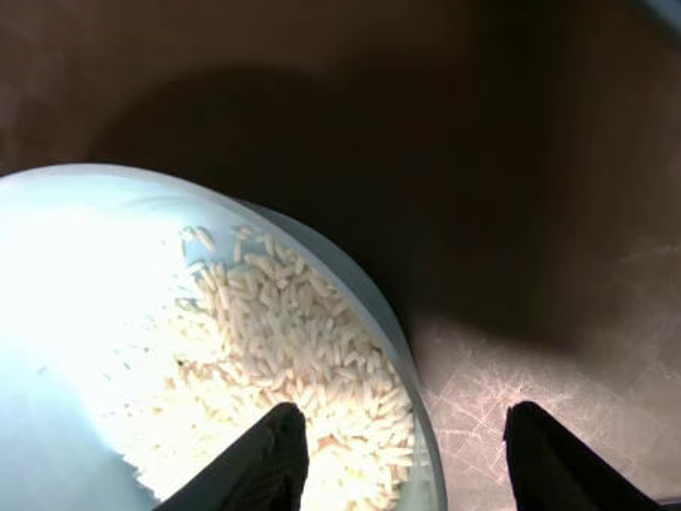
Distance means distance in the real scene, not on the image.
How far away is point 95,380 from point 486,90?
0.404 ft

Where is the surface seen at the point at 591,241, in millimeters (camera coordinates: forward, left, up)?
(107, -58, 3)

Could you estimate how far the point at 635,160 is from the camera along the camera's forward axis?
10.1 centimetres

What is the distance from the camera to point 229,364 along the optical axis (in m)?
0.12

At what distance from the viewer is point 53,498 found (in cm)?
12.9

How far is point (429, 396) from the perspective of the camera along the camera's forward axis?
0.12 m

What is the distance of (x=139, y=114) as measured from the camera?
13.3 centimetres

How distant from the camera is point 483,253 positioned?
114 millimetres

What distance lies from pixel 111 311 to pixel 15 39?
0.250ft

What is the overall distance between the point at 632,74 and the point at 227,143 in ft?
0.32

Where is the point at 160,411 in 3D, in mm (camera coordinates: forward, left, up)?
(133, 46, -41)

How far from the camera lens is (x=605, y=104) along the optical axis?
0.331 feet

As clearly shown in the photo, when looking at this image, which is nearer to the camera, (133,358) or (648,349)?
(648,349)

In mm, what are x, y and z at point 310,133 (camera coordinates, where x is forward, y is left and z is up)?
(121, 7, 30)

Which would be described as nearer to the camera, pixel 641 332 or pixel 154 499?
pixel 641 332

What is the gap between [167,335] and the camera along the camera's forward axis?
0.13m

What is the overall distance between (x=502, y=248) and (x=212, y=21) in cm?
8.9

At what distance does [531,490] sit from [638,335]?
0.06 meters

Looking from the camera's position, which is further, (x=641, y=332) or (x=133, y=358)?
(x=133, y=358)

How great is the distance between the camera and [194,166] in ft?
0.43

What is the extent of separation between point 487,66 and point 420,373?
7.6cm
